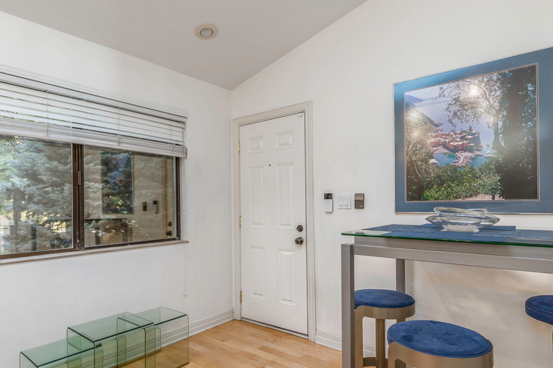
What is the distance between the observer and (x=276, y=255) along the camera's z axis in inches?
130

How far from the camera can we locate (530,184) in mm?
2073

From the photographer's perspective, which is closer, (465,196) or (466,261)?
(466,261)

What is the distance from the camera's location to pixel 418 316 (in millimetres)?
2418

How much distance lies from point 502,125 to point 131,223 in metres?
2.83

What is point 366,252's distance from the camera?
1715mm

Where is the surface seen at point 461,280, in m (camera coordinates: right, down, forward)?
(1.25, 0.67, 2.28)

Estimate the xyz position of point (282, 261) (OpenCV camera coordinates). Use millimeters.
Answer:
(57, 771, 3248)

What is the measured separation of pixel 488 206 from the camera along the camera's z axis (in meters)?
2.20

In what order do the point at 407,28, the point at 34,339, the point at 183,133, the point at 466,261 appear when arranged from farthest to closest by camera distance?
the point at 183,133 > the point at 407,28 > the point at 34,339 > the point at 466,261

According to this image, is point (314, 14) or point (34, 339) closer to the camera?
point (34, 339)

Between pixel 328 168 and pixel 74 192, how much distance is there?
204 cm

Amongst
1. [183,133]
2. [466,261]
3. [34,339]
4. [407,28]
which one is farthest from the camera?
[183,133]

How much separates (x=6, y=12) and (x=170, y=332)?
2459mm

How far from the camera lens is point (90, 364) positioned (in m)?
2.09

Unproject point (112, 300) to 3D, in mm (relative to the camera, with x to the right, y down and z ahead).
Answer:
(-1306, 930, 2566)

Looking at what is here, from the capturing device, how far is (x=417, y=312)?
2.42 metres

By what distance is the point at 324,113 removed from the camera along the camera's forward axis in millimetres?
3012

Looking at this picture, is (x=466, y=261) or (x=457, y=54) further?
(x=457, y=54)

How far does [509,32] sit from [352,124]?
1.13m

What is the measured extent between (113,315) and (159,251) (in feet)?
2.09

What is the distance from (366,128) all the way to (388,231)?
1.19 metres

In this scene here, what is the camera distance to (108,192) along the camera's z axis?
2.67m
